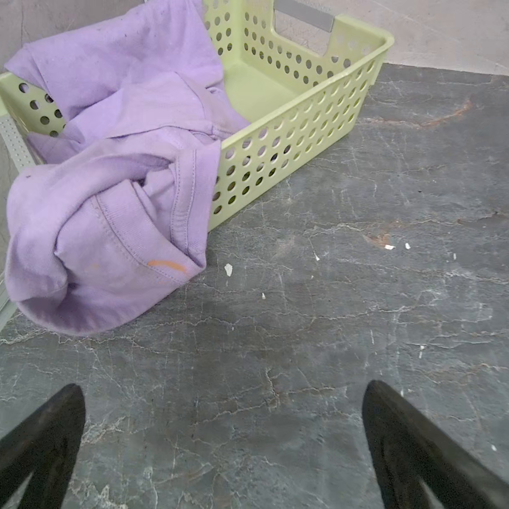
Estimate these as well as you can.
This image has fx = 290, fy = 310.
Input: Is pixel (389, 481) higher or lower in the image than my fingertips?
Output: lower
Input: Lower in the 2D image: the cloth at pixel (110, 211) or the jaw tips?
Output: the jaw tips
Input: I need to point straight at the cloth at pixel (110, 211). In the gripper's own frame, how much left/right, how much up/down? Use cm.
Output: left 5.9, up 3.3
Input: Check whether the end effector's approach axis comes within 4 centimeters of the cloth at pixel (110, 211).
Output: no
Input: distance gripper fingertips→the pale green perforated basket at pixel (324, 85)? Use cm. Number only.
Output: 20.7
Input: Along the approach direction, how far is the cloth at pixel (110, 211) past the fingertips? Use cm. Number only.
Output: 8.4
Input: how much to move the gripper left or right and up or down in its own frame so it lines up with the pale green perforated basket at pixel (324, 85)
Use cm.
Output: right 7.6, up 9.0
